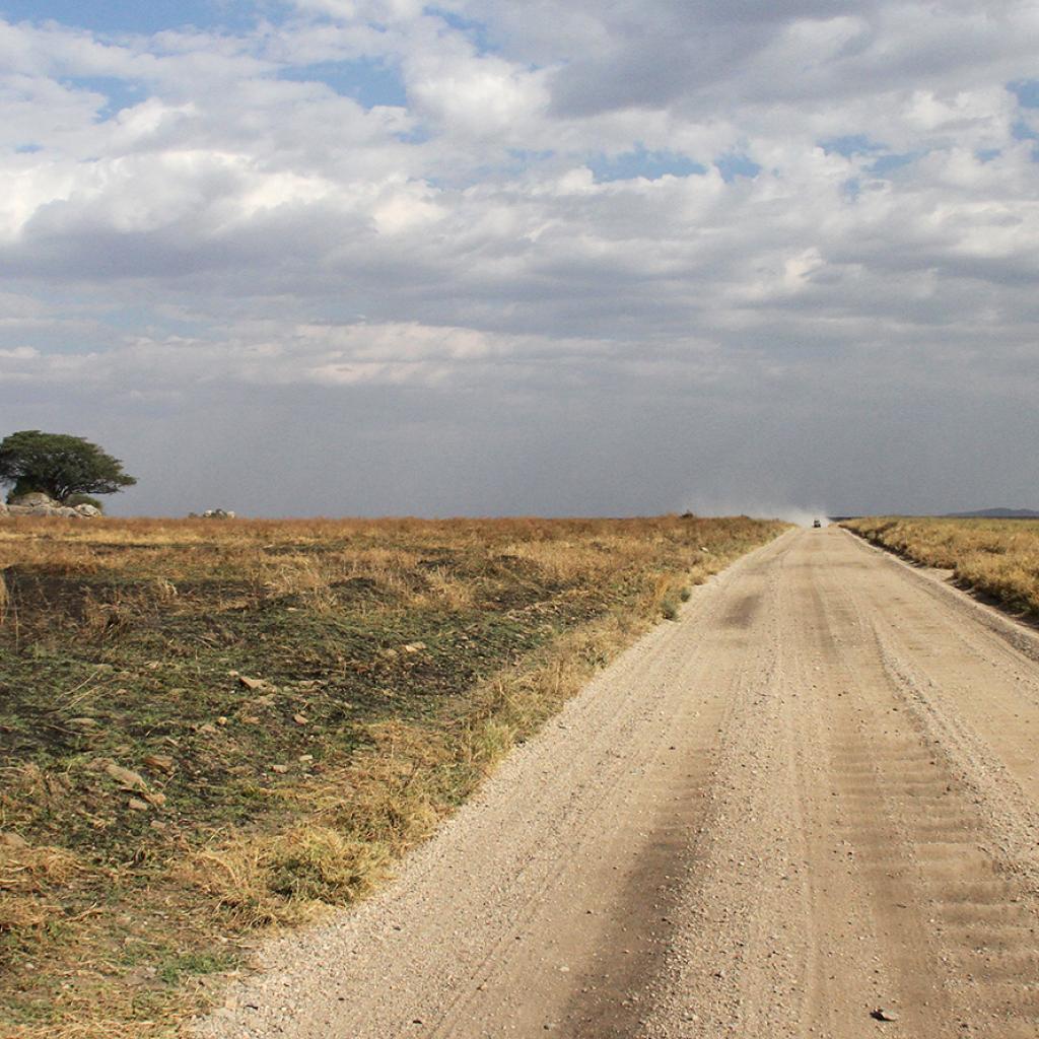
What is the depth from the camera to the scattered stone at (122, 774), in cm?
720.3
